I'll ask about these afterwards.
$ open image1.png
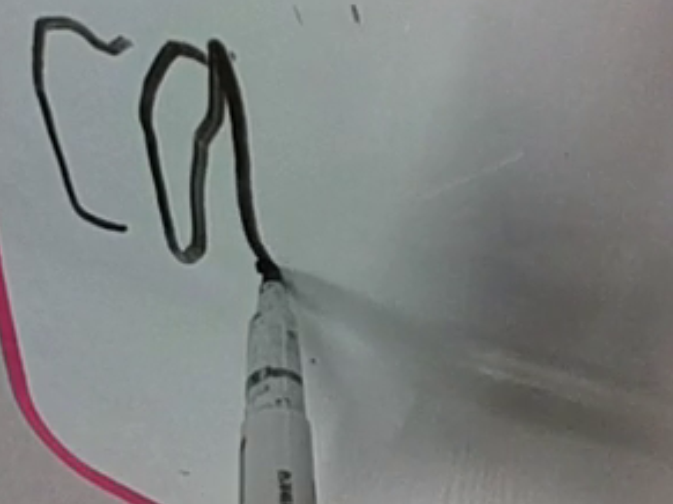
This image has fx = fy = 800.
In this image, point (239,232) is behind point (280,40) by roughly 1.0 inches.
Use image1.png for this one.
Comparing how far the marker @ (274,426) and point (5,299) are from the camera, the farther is point (5,299).
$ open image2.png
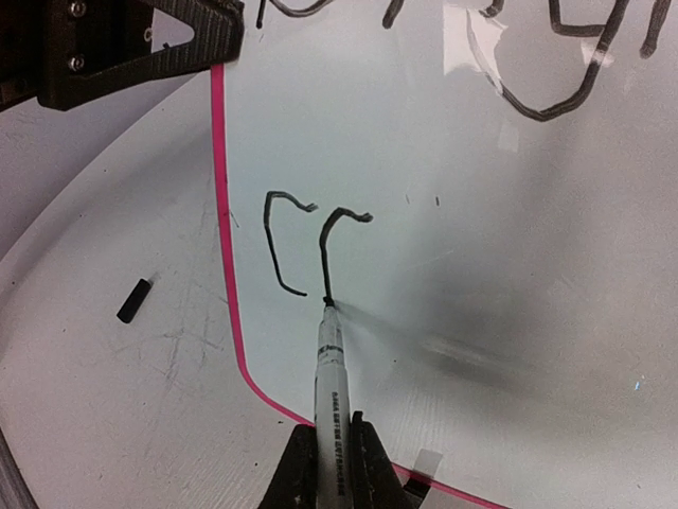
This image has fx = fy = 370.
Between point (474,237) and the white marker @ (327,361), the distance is 2.2 inches.
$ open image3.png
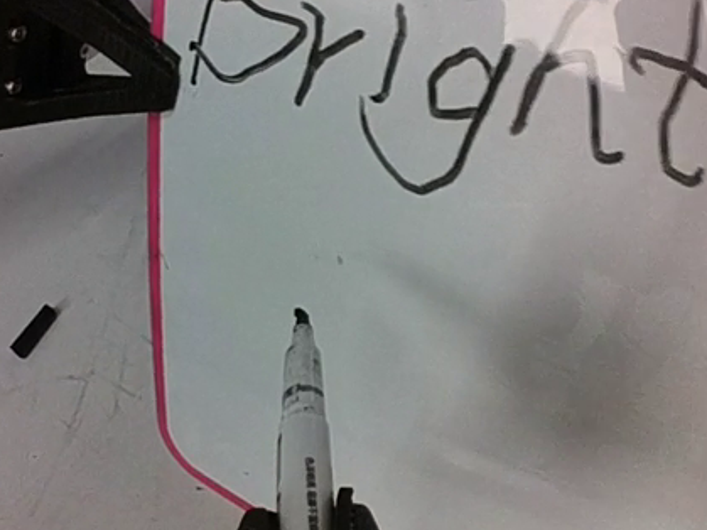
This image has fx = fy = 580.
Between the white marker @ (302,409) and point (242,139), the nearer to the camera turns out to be the white marker @ (302,409).
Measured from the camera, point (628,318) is 5.6 inches away.
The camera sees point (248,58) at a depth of 6.7 inches.
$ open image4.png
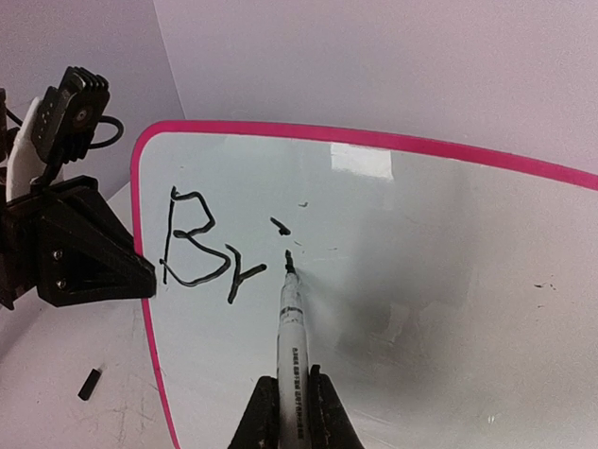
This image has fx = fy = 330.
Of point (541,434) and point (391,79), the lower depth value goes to point (541,434).
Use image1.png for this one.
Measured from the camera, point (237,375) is 6.3 inches away.
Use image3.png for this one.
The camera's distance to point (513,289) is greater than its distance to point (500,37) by 0.9 inches.
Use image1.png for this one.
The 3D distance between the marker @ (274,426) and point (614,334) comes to 2.1 inches.
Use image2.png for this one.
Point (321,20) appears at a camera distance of 3.5 inches.
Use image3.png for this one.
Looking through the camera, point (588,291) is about 5.8 inches away.
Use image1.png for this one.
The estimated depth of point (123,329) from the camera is 6.5 inches.
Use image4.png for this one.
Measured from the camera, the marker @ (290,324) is 4.1 inches away.
